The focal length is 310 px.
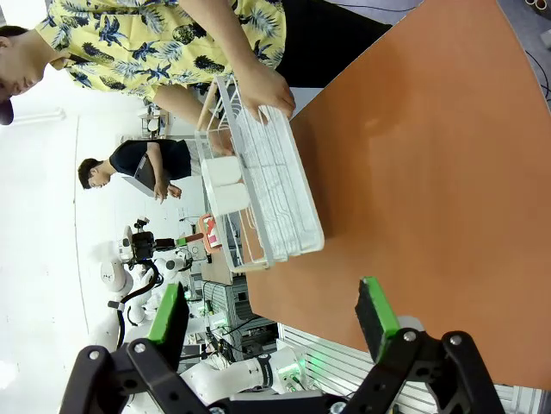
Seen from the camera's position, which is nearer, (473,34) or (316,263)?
(473,34)

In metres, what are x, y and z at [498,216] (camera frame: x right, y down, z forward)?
(0.295, 0.005, 0.339)

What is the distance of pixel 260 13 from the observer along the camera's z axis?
70.7 centimetres

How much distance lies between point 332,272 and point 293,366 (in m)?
0.517

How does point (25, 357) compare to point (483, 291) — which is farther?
point (25, 357)

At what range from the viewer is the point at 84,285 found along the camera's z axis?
117.91 inches

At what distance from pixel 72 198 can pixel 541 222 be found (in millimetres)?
3873

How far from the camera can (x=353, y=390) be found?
0.788 metres

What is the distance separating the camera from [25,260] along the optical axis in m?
2.701

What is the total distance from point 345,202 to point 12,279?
3.782 metres

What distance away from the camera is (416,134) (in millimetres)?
466

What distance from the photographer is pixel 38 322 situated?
2.646 m

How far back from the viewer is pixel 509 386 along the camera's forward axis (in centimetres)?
36.9

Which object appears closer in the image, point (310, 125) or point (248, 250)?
point (310, 125)

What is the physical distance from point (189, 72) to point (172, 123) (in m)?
3.264

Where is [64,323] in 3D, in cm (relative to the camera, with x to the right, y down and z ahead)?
(-239.4, 123.9, 279.4)

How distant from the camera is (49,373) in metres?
2.577
